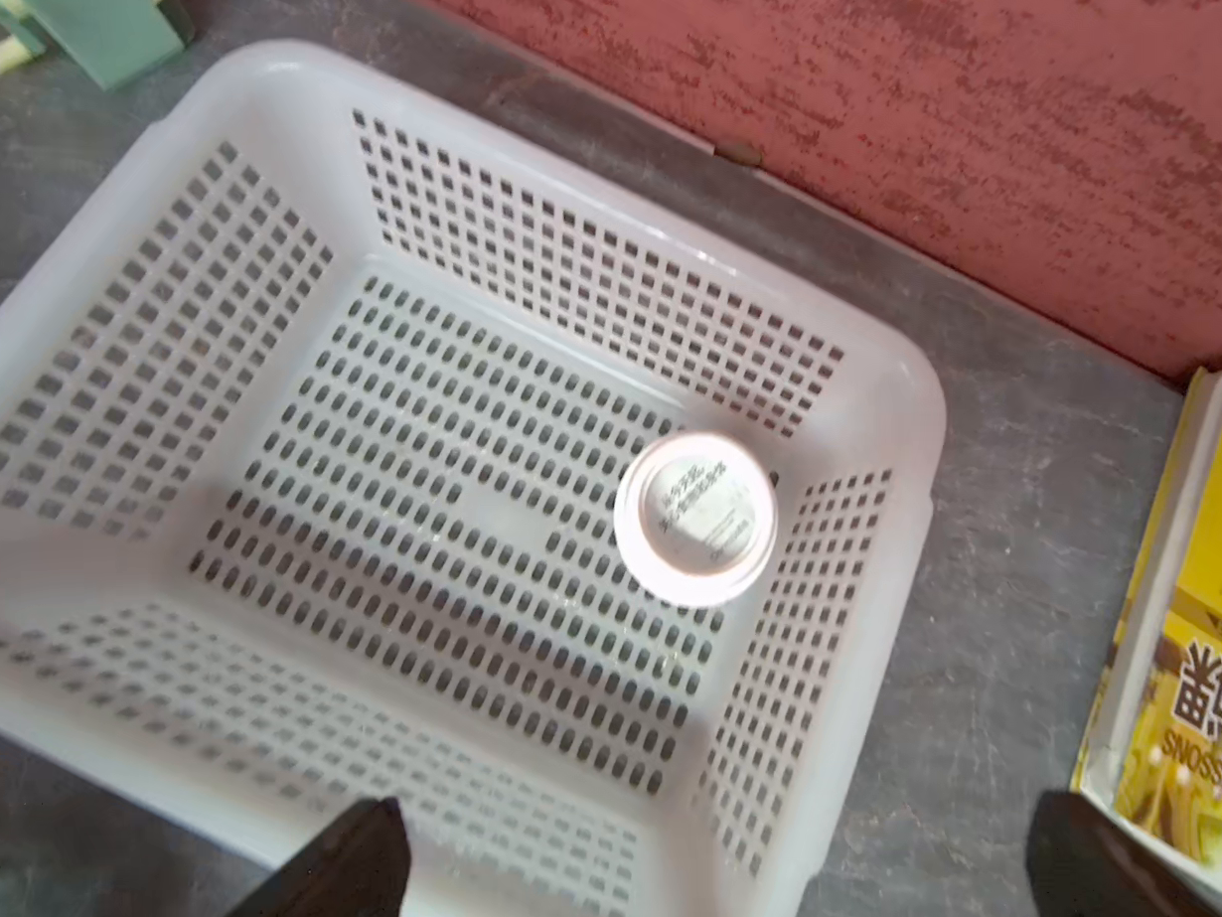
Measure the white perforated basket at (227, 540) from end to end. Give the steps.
Actual size ~ 35.5 cm
Opposite edges: (0, 309), (864, 733)
Size in pixels = sqrt((864 - 0)**2 + (733 - 309)**2) = 962 px
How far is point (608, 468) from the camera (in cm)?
37.2
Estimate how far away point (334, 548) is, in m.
0.339
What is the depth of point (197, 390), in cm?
31.4
